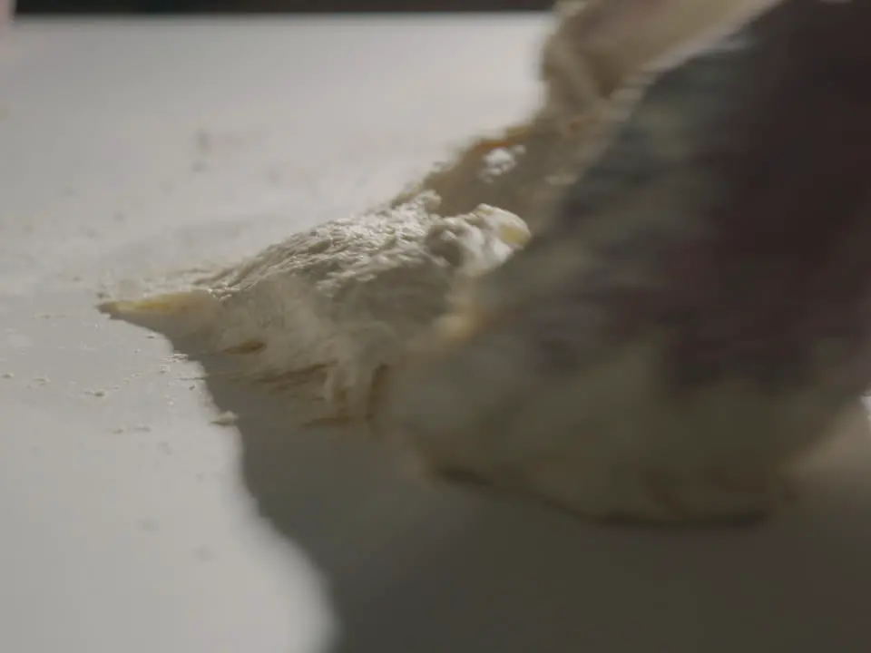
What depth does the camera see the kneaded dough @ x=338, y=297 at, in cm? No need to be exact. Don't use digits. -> forty-six centimetres
